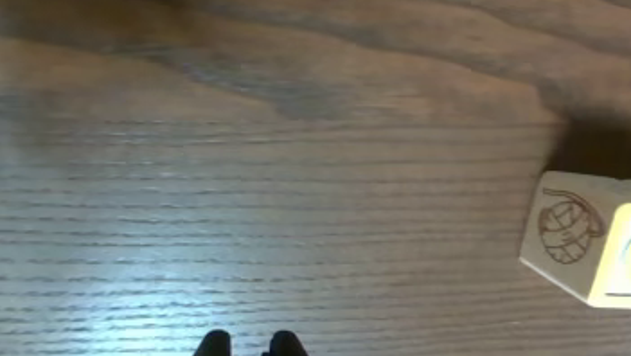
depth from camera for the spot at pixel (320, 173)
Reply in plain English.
The z-distance from the camera to the spot at pixel (320, 173) is 0.164 meters.

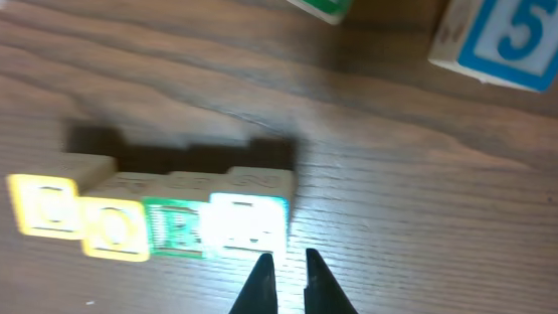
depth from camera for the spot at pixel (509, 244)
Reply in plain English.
The z-distance from the camera to the spot at pixel (509, 244) is 0.150 meters.

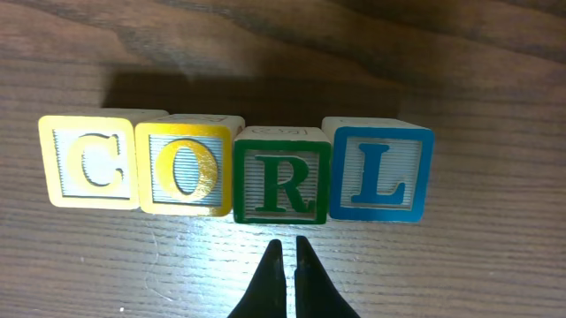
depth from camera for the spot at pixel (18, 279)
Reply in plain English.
The z-distance from the camera to the spot at pixel (18, 279) is 0.135 meters.

